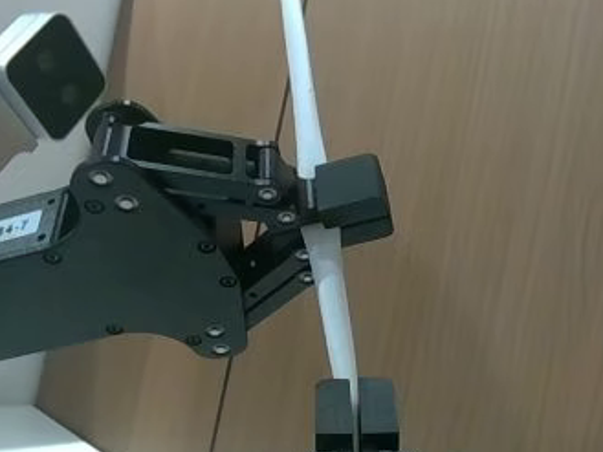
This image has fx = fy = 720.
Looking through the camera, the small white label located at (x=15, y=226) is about 8.1 inches away.
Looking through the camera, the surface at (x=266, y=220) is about 7.7 inches away.
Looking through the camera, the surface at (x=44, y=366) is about 37.9 inches away.
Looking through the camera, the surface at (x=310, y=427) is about 25.6 inches away.
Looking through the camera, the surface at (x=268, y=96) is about 28.9 inches away.
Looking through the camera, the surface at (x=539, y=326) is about 20.4 inches away.
